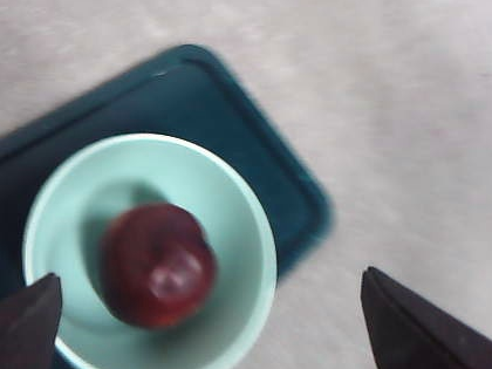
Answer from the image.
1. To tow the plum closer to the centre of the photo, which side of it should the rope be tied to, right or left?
right
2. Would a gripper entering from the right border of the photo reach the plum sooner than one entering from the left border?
no
